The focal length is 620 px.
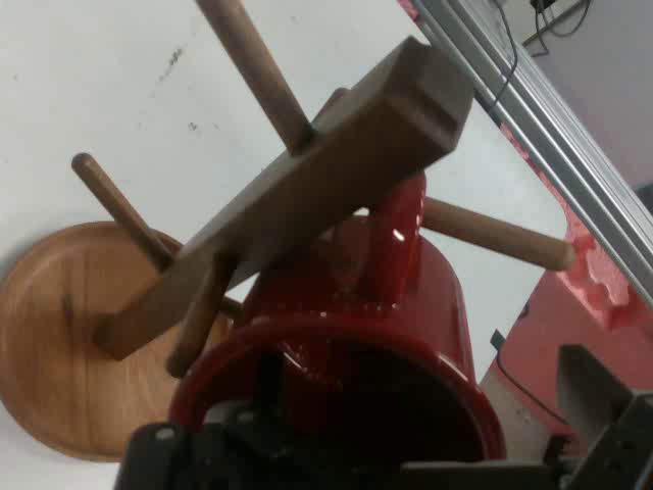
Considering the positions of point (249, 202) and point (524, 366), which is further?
point (524, 366)

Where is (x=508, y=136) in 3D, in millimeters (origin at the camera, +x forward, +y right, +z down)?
(1002, 293, -175)

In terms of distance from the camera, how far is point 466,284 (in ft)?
1.91

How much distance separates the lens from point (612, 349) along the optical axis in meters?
1.09

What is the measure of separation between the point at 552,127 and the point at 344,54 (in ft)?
1.23

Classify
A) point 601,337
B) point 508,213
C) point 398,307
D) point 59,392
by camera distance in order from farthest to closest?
1. point 601,337
2. point 508,213
3. point 59,392
4. point 398,307

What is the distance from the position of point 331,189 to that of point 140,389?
0.27m

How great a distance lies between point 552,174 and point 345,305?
78.6 cm

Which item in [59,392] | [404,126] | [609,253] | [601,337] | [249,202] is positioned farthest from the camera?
[601,337]

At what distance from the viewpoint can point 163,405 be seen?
389 millimetres

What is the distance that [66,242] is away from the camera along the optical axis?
387mm

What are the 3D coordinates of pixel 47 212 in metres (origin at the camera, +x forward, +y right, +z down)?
(0.403, -0.181, -0.021)

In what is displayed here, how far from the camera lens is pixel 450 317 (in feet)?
0.63

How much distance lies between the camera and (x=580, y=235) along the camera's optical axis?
107.2 cm

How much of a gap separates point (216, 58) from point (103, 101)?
0.357 feet

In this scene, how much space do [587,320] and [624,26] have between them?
1.587 feet

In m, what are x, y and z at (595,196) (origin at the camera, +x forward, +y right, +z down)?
(0.870, 0.375, -0.067)

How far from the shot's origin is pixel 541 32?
0.93 metres

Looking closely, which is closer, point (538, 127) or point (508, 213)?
point (508, 213)

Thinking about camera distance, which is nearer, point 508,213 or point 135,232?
point 135,232

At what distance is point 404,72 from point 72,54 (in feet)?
1.25

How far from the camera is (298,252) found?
217 millimetres

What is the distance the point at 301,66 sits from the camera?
1.847 ft
